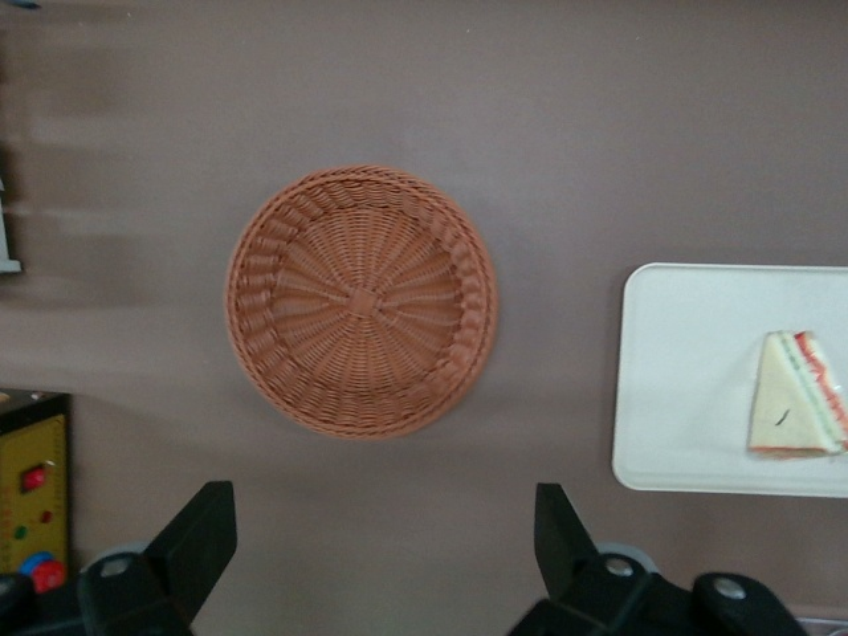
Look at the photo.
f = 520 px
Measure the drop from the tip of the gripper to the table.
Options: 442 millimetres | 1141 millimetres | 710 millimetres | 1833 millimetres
442 millimetres
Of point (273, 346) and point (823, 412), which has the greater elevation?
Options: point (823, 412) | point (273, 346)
point (823, 412)
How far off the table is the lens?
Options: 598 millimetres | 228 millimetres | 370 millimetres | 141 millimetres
598 millimetres
